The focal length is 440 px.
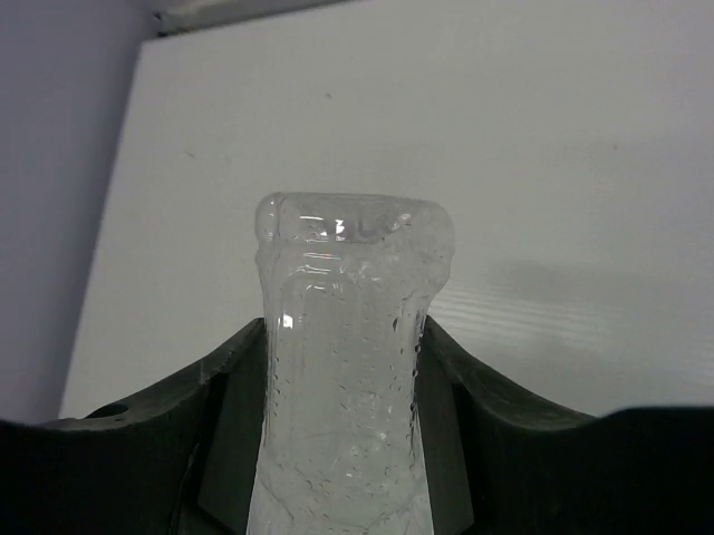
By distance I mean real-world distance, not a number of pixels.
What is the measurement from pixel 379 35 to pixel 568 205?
0.659ft

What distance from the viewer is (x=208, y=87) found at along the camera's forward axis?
0.428m

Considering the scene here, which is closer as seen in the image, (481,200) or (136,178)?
(481,200)

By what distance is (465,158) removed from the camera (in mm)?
291

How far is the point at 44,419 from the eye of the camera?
0.480 m

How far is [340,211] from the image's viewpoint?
164 millimetres

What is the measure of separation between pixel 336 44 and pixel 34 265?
378 millimetres

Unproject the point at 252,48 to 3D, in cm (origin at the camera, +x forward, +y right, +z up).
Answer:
(40.9, -9.9, 20.8)

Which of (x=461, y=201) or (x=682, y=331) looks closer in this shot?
(x=682, y=331)

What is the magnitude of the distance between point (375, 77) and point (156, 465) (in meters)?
0.331

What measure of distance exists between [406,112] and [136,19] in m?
0.344

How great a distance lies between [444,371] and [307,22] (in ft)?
1.243

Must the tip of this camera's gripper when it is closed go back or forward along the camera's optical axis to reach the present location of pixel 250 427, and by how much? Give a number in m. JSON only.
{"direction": "back", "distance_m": 0.040}

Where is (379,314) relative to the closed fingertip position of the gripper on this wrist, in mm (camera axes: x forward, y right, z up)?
(11, 13, 3)

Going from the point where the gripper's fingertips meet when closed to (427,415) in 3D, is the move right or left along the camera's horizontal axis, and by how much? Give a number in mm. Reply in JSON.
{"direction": "right", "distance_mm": 22}

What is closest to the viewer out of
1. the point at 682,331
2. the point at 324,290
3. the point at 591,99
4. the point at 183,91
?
the point at 324,290

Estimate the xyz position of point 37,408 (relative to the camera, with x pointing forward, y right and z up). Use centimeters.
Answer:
(47.5, -35.1, -15.0)

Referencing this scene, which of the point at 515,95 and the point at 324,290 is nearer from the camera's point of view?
the point at 324,290

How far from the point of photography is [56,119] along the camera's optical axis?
0.447 meters

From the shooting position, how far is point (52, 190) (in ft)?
1.493

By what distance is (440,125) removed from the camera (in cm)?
30.5

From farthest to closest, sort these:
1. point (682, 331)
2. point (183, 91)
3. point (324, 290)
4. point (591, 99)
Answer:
1. point (183, 91)
2. point (591, 99)
3. point (682, 331)
4. point (324, 290)

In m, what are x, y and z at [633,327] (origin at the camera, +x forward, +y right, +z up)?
(0.230, 0.144, -0.030)

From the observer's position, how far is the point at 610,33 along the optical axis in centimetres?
25.9

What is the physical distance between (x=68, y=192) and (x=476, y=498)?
0.533 m

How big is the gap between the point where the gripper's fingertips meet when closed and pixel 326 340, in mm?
11

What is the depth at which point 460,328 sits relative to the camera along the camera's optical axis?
275mm
